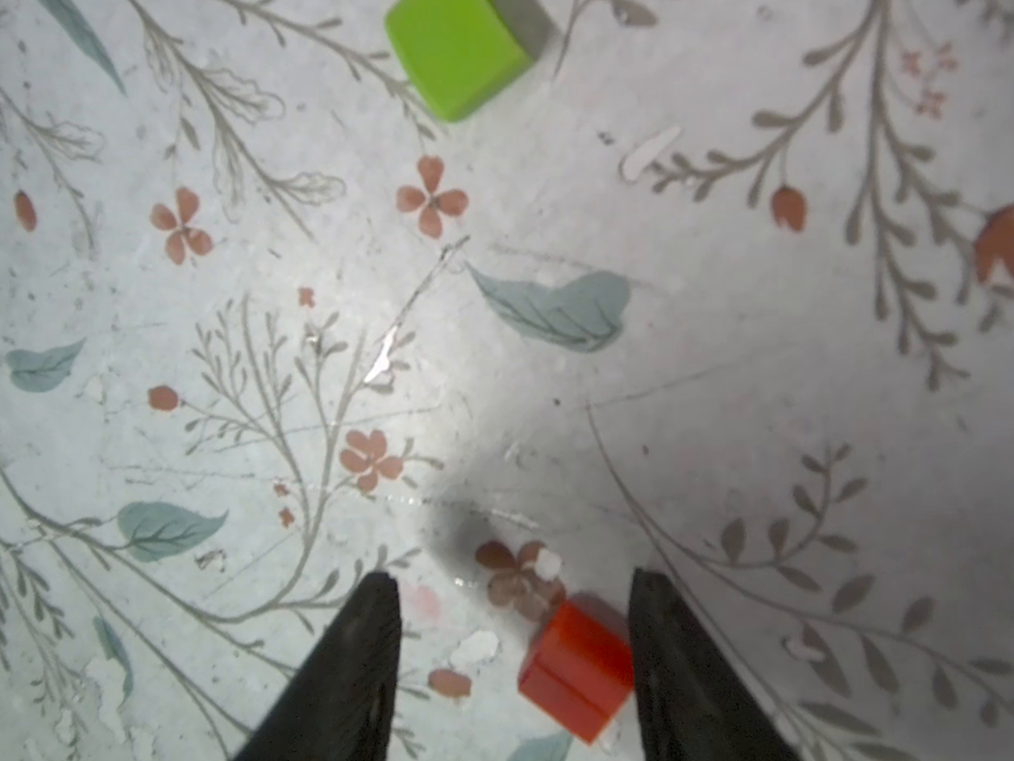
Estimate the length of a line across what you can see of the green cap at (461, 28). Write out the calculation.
Real size ≈ 1.6 cm
Edges: (402, 64), (495, 9)
Apparent size = √((495 − 402)² + (64 − 9)²) = 108 px
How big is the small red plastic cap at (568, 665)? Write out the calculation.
Real size ≈ 1.8 cm
Edges: (537, 641), (621, 705)
Apparent size = √((621 − 537)² + (705 − 641)²) = 106 px
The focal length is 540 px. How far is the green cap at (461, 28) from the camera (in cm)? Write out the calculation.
Depth = focal length × real size ÷ apparent size = 540 × 1.6 ÷ 108 = 8.0 cm
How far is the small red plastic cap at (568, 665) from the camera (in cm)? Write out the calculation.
Depth = focal length × real size ÷ apparent size = 540 × 1.8 ÷ 106 = 9.2 cm
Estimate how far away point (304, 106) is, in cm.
9.9
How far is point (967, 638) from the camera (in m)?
0.085
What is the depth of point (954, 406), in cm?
8.1
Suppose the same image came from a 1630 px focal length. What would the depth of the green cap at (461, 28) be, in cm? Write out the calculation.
Depth = focal length × real size ÷ apparent size = 1630 × 1.6 ÷ 108 = 24.1 cm
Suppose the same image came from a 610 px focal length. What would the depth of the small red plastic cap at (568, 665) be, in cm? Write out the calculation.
Depth = focal length × real size ÷ apparent size = 610 × 1.8 ÷ 106 = 10.4 cm
